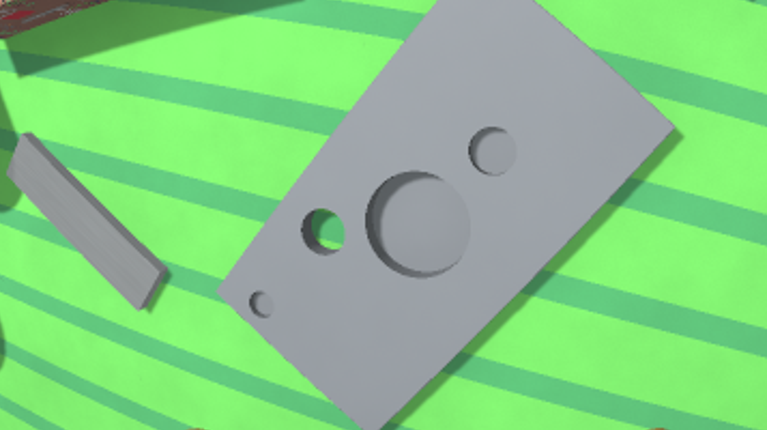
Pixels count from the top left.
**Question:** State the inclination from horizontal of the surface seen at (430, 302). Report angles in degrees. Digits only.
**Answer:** 0

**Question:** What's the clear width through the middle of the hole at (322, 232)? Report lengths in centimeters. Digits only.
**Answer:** 2

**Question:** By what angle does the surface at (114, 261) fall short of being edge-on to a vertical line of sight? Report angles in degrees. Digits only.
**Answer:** 90

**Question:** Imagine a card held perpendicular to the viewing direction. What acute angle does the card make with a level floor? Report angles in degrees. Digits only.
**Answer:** 22

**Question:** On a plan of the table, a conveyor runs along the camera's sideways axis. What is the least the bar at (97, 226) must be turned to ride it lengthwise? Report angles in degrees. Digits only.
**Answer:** 37

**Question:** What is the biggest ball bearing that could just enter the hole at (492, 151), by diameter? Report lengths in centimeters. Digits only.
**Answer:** 2

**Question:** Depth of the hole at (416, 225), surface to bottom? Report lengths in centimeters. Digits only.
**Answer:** 1

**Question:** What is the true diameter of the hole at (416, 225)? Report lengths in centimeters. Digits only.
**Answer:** 5

